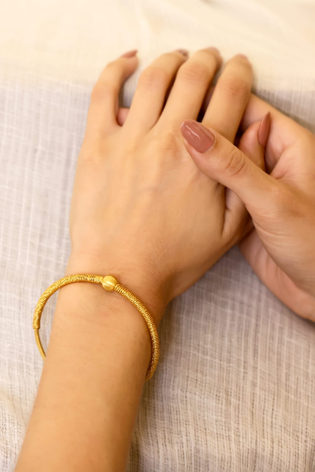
Query: Judging by depth only, is the gold bangle bracelet nearer to the viewer than point <73, 62>? Yes or no?
Result: yes
Query: Could you check which is nearer to the camera, point <11, 171> or point <77, 347>? Use a full sentence.
Result: Between point <11, 171> and point <77, 347>, the one closer to the camera is point <77, 347>.
Query: Estimate the distance that separates point <103, 58> and the gold bangle bracelet near <108, 287>. (Unit: cm) Use a full sentence.
Result: The vector from point <103, 58> to the gold bangle bracelet near <108, 287> has a length of 15.8 cm.
Query: Let me know the depth of point <103, 58>. (Unit: cm) Use a full sentence.
Result: From the lens, point <103, 58> is about 40.6 cm away.
Query: Measure point <77, 347> to point <73, 62>, straight line. (Unit: cm) Use a full sentence.
Result: The direct distance between point <77, 347> and point <73, 62> works out to 18.6 cm.
